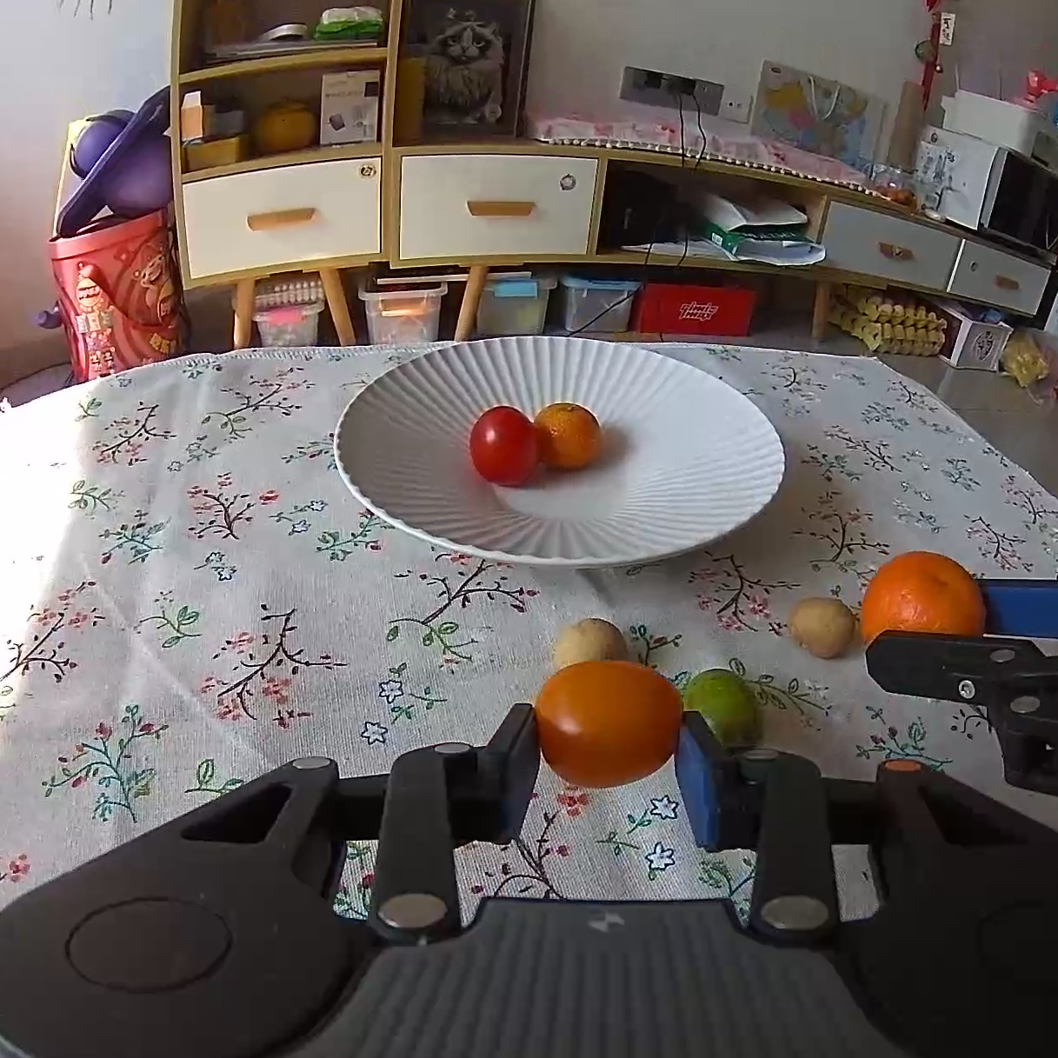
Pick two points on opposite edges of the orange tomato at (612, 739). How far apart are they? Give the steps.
Actual span ≈ 2.8 cm
Endpoints: (602, 661), (619, 785)
Span in the image = √((619 - 602)² + (785 - 661)²) = 125 px
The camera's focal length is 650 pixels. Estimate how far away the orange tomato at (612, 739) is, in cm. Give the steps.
Depth = focal length × actual span / span in the image = 650 × 2.8 / 125 = 14.6 cm
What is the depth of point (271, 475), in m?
0.302
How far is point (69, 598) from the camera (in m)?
0.216
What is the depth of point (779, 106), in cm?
124.6
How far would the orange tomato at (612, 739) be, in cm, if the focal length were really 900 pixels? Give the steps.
Depth = focal length × actual span / span in the image = 900 × 2.8 / 125 = 20.2 cm
